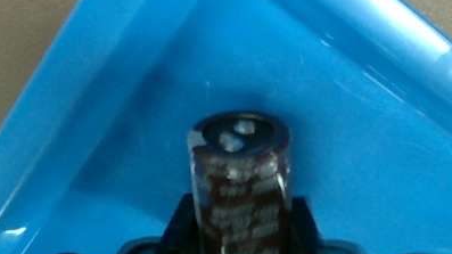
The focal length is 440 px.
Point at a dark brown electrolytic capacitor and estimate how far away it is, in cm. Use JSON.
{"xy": [238, 149], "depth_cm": 12.0}
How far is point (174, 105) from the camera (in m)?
0.148
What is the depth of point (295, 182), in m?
0.162
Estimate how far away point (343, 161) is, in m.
0.160
